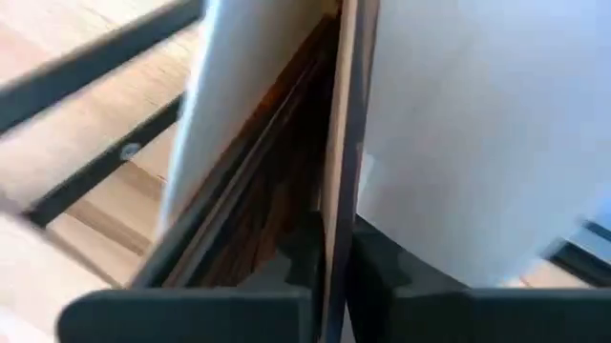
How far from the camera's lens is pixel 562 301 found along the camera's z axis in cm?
3.5

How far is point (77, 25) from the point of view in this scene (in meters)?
0.319

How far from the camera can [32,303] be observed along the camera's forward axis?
0.194m

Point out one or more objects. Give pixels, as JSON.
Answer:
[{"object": "thin book", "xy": [336, 143]}]

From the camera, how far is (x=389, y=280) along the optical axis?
6.1 centimetres

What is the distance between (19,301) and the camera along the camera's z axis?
193 millimetres

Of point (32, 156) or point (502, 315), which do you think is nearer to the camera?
point (502, 315)

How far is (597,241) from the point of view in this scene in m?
0.303

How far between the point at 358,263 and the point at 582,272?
34.1 centimetres

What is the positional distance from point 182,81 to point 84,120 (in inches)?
3.75

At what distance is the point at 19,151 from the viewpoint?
0.240 m

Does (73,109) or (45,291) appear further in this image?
(73,109)

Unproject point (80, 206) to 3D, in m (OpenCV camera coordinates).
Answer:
(-0.168, 0.027, 0.231)

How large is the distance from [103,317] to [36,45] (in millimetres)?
375

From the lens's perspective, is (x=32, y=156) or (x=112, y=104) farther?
(x=112, y=104)

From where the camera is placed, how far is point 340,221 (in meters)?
0.079

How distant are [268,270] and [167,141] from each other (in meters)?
0.248

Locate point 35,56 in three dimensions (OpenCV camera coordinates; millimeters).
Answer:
(-251, -106, 287)
